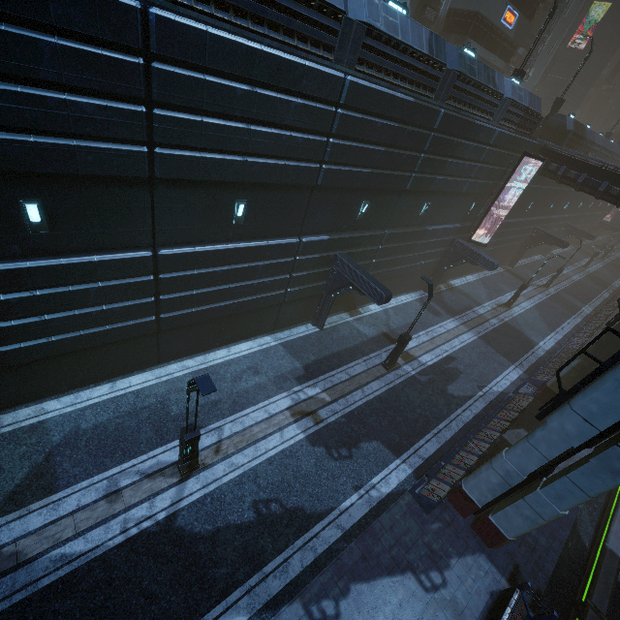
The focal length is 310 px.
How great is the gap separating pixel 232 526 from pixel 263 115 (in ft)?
42.3

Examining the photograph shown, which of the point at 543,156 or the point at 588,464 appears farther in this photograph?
the point at 543,156

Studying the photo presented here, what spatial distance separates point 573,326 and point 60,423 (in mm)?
37580

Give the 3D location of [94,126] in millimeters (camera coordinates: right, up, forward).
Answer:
(-5036, 4289, 7242)

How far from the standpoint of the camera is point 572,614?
37.6 feet

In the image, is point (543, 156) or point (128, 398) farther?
point (543, 156)

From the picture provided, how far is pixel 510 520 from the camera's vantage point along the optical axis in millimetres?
10672

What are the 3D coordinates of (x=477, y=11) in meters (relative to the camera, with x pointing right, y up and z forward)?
(12.61, 22.55, 23.39)

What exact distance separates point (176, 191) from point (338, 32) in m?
6.99

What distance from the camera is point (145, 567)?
8.73m

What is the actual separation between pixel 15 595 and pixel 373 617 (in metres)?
9.57

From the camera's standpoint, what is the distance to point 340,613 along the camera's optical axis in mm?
9086

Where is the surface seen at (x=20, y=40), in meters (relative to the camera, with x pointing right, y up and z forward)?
(-5.45, 5.09, 5.85)

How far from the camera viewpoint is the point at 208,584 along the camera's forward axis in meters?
8.80

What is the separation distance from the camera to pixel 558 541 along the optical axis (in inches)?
494

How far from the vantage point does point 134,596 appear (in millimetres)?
8242

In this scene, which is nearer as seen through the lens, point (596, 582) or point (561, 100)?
point (596, 582)

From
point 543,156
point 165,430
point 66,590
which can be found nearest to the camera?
point 66,590

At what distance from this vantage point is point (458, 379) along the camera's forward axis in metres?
18.5

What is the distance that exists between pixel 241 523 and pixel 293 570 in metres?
2.08

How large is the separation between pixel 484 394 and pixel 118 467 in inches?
722

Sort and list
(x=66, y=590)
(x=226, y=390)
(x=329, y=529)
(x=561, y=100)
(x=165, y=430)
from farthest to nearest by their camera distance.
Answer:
(x=561, y=100) → (x=226, y=390) → (x=165, y=430) → (x=329, y=529) → (x=66, y=590)

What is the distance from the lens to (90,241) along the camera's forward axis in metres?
8.96
